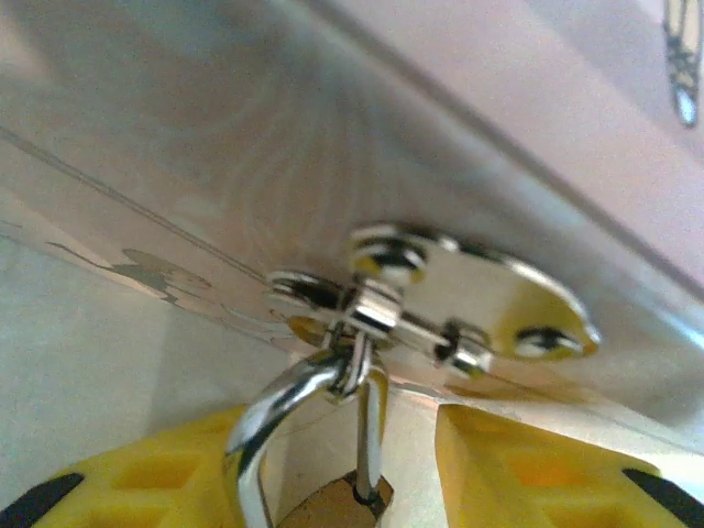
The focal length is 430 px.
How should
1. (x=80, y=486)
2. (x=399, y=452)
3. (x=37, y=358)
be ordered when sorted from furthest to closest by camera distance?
(x=399, y=452) → (x=37, y=358) → (x=80, y=486)

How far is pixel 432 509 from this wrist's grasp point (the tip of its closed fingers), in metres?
0.04

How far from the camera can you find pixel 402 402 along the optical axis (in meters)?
0.12

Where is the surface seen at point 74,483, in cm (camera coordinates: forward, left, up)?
(6.1, 3.9, -3.1)

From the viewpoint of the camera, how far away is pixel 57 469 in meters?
0.08

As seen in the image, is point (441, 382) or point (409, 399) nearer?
point (441, 382)

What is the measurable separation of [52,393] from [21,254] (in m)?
0.03

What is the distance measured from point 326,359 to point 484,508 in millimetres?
32

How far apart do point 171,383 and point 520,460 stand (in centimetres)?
6.9

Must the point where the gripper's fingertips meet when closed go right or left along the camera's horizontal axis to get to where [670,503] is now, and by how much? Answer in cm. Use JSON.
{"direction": "right", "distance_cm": 4.2}

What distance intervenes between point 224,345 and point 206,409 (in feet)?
0.05

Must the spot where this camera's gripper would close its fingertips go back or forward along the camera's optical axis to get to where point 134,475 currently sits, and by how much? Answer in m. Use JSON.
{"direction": "back", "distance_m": 0.027}

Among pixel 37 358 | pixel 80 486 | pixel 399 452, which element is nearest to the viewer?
pixel 80 486

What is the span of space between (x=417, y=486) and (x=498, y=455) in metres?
0.05

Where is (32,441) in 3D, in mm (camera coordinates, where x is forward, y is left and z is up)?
(78, 57, -32)

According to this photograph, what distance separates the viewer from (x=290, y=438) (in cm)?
10.0

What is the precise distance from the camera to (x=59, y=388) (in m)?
0.08

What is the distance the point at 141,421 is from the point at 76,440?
11 millimetres

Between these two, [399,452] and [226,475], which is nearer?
[226,475]

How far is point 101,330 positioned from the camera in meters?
0.09

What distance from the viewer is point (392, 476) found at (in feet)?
0.36

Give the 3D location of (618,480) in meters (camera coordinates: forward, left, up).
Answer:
(0.061, -0.039, -0.030)

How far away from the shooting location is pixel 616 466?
0.06m

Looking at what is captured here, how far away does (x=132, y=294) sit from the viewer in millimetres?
91

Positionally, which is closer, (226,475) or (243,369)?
(226,475)

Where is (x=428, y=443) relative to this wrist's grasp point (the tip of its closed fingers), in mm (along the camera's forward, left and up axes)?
(25, -22, -14)

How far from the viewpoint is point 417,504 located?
11.2 cm
